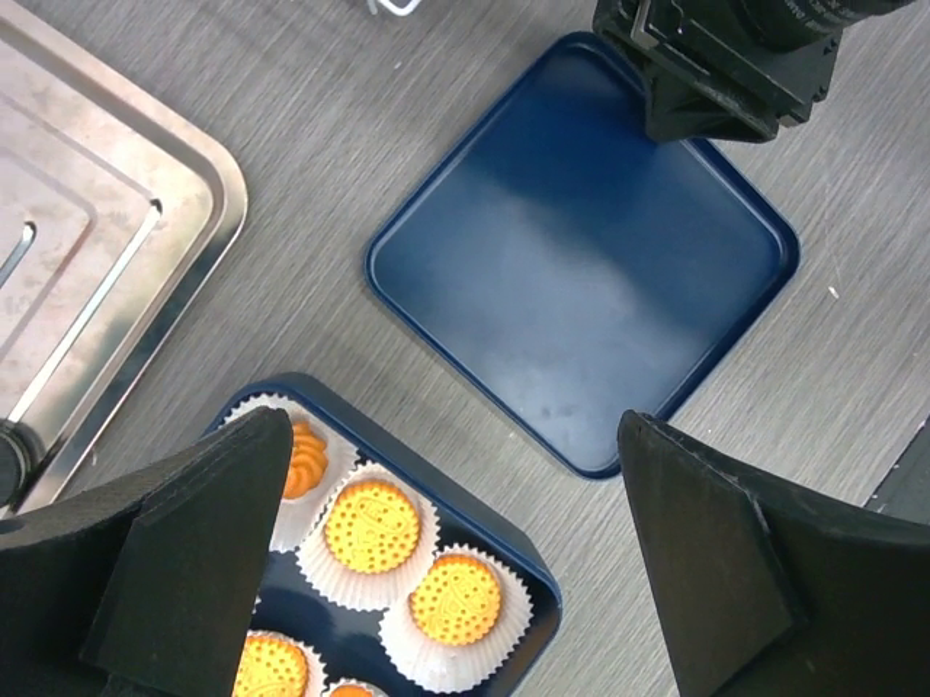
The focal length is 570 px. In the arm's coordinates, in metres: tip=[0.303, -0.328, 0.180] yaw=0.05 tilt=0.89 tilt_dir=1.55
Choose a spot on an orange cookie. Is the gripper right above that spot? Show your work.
Orange cookie: at (457, 601)
Spot straight below the gripper: (431, 389)
Error right in the picture ≈ 0.012 m
Error up in the picture ≈ -0.112 m
Picture right, in the arm's axes = (cos(yaw), sin(yaw)) = (cos(0.05), sin(0.05)) = (0.999, 0.050)
Picture up, in the arm's axes = (-sin(yaw), cos(yaw)) = (-0.050, 0.999)
Move = error right × picture right + error up × picture up = 0.012 × (0.999, 0.050) + (-0.112) × (-0.050, 0.999) = (0.018, -0.111) m
Target = tip + move = (0.303, -0.328) + (0.018, -0.111) = (0.321, -0.439) m
Length of the move = √(0.018² + (-0.111)²) = 0.112 m
Lined up (within 0.02 m)? 0.112 ≥ 0.02, so no
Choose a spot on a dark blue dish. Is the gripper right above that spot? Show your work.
Dark blue dish: at (343, 635)
Spot straight below the gripper: (431, 389)
Error right in the picture ≈ -0.048 m
Error up in the picture ≈ -0.130 m
Picture right, in the arm's axes = (cos(yaw), sin(yaw)) = (cos(0.05), sin(0.05)) = (0.999, 0.050)
Picture up, in the arm's axes = (-sin(yaw), cos(yaw)) = (-0.050, 0.999)
Move = error right × picture right + error up × picture up = -0.048 × (0.999, 0.050) + (-0.130) × (-0.050, 0.999) = (-0.041, -0.132) m
Target = tip + move = (0.303, -0.328) + (-0.041, -0.132) = (0.262, -0.460) m
Length of the move = √((-0.041)² + (-0.132)²) = 0.138 m
Lined up (within 0.02 m)? 0.138 ≥ 0.02, so no
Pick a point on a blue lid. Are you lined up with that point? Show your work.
Blue lid: at (583, 262)
Spot straight below the gripper: (431, 389)
Error right in the picture ≈ 0.084 m
Error up in the picture ≈ 0.070 m
Picture right, in the arm's axes = (cos(yaw), sin(yaw)) = (cos(0.05), sin(0.05)) = (0.999, 0.050)
Picture up, in the arm's axes = (-sin(yaw), cos(yaw)) = (-0.050, 0.999)
Move = error right × picture right + error up × picture up = 0.084 × (0.999, 0.050) + 0.070 × (-0.050, 0.999) = (0.080, 0.074) m
Target = tip + move = (0.303, -0.328) + (0.080, 0.074) = (0.383, -0.254) m
Length of the move = √(0.080² + 0.074²) = 0.109 m
Lined up (within 0.02 m)? 0.109 ≥ 0.02, so no
